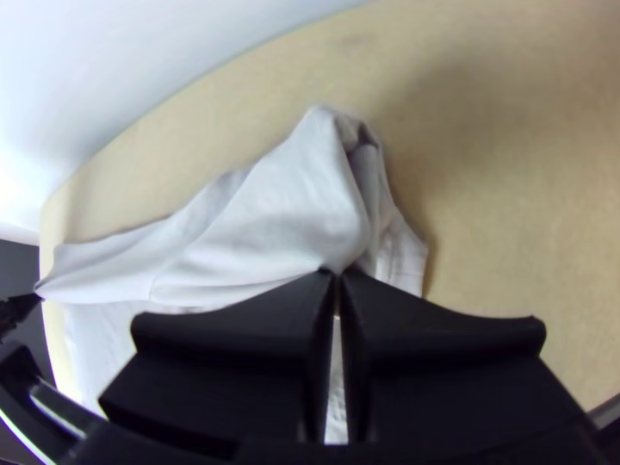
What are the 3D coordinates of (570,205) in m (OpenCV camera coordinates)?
(0.148, -0.010, 0.120)

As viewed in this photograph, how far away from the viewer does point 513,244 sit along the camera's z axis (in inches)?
5.35

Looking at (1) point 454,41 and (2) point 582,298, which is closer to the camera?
(2) point 582,298

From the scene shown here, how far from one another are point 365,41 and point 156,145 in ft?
0.78

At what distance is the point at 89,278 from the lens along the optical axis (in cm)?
29.4

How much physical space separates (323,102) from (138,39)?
214 mm

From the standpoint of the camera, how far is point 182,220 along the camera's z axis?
0.767ft

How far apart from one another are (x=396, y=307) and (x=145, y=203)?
0.962ft

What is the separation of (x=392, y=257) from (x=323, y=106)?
0.377 ft

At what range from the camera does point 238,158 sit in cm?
22.5

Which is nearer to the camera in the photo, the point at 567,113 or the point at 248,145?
the point at 567,113

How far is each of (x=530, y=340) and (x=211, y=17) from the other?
0.31 meters

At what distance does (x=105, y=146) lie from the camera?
0.35m

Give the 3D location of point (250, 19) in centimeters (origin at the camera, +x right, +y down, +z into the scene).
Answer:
(-6.4, -20.3, 22.8)

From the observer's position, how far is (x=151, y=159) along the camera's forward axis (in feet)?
0.93

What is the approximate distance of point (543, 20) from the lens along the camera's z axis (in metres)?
0.12

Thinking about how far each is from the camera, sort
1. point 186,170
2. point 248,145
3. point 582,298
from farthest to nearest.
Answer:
point 186,170
point 248,145
point 582,298

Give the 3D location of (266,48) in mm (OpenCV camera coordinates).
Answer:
(-43, -163, 227)

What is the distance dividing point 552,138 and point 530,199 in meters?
0.04

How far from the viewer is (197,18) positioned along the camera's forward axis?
213 millimetres

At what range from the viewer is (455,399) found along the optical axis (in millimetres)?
33

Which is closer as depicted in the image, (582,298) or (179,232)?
(582,298)

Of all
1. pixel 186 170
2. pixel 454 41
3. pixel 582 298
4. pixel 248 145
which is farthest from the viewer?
pixel 186 170
